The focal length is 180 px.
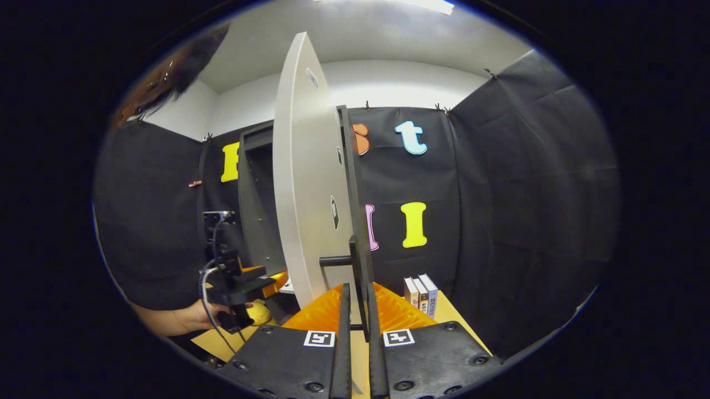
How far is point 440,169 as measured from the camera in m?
0.95

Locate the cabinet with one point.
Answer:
(255,199)

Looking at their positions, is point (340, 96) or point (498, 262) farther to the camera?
point (340, 96)

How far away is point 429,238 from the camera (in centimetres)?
93.0

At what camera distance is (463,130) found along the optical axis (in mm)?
847

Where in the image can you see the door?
(308, 182)

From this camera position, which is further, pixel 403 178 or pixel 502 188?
pixel 403 178

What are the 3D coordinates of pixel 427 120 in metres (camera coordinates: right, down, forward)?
(0.474, -0.624, 0.982)

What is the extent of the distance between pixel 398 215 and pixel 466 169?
20.29 inches

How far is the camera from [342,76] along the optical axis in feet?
3.58

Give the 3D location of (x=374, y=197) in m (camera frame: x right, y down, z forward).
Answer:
(0.100, -0.037, 0.945)

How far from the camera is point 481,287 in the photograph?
69.9 cm

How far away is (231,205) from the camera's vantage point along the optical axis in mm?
942

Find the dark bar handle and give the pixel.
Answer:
[355, 261]

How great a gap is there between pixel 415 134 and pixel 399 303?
1.08m

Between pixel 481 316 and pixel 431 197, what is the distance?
89.9cm

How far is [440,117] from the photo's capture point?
98.4cm

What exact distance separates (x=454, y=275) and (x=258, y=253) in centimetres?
108.2

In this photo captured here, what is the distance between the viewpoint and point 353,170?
1.392ft

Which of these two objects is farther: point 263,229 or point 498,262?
point 498,262

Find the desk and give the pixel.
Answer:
[448,315]
